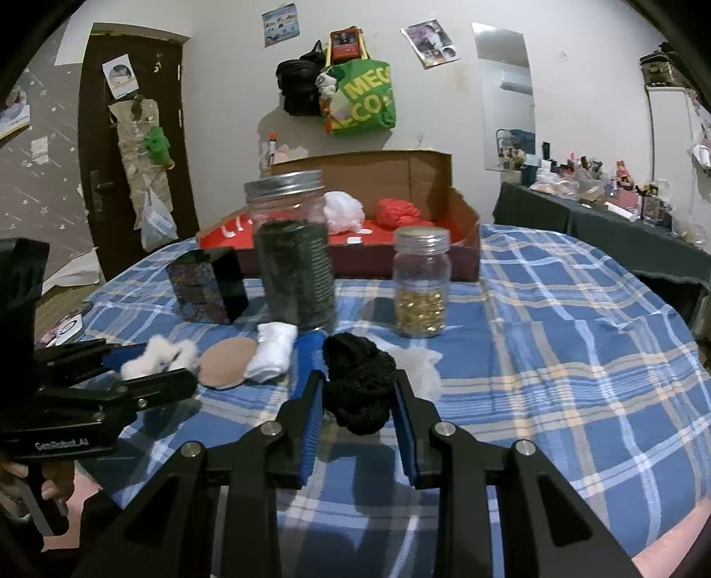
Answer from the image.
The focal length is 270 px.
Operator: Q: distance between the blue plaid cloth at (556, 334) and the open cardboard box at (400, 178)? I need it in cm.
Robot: Around 40 centimetres, point to point.
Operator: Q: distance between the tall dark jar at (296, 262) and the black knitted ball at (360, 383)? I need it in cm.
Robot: Around 11 centimetres, point to point.
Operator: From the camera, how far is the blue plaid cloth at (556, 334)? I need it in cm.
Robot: 18 centimetres.
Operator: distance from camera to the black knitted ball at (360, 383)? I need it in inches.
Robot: Roughly 4 inches from the viewpoint.
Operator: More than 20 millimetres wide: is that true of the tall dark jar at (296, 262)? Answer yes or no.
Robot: Yes.
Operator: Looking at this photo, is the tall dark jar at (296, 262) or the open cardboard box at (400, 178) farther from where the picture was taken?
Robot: The open cardboard box.
